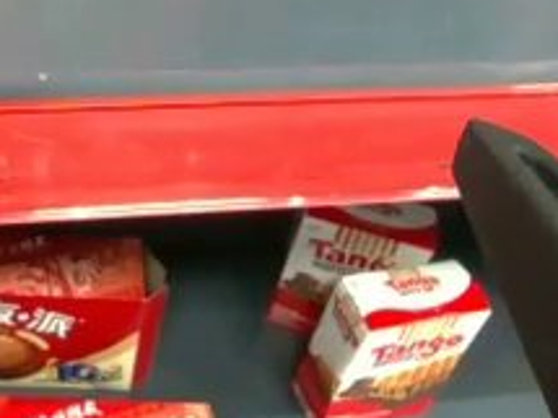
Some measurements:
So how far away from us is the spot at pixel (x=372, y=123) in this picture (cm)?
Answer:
29.3 centimetres or so.
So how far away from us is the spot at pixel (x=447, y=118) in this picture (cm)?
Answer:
30.4 centimetres or so.
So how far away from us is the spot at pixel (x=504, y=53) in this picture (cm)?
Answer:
31.2 centimetres or so.
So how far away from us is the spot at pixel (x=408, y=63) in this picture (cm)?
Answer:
29.5 centimetres or so.
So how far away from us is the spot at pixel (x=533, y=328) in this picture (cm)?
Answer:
11.4 centimetres or so.
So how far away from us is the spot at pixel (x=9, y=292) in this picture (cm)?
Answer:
51.0 centimetres or so.
